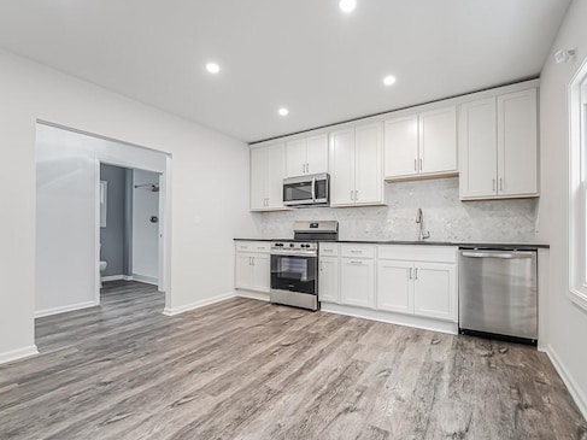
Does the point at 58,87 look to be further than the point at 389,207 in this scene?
No

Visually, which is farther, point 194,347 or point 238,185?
point 238,185

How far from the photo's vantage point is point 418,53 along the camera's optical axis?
231cm

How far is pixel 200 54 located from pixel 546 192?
10.4ft

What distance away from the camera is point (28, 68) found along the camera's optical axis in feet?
8.80

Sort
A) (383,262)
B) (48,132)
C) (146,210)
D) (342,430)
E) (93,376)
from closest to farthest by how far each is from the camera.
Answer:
(342,430)
(93,376)
(383,262)
(48,132)
(146,210)

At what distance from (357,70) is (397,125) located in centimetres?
106

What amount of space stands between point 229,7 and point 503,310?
329cm

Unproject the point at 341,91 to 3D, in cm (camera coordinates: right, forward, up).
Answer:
(54, 300, 135)

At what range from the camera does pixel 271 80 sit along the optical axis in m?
2.85

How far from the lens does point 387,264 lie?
10.2 ft

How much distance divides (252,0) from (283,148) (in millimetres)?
2560

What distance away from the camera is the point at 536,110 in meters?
2.53

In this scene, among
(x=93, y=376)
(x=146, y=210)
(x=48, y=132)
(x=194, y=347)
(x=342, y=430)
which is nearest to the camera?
(x=342, y=430)

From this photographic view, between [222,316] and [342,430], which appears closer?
[342,430]

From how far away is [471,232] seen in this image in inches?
121

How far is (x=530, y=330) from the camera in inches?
89.0

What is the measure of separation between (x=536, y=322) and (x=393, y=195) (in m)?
2.03

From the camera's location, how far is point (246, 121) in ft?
12.8

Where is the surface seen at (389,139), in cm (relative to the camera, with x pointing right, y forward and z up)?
(123, 343, 99)

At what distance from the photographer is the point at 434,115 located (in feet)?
10.2

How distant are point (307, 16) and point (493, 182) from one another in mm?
2322

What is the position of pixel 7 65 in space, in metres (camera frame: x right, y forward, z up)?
(-2.28, 2.58, 1.24)
